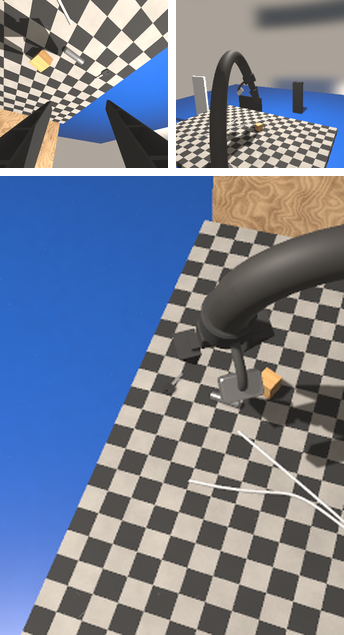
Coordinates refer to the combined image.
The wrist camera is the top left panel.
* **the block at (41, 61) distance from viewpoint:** 17cm.
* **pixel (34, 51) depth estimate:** 19cm.
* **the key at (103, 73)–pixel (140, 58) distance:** 9cm.
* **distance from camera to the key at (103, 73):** 24cm.
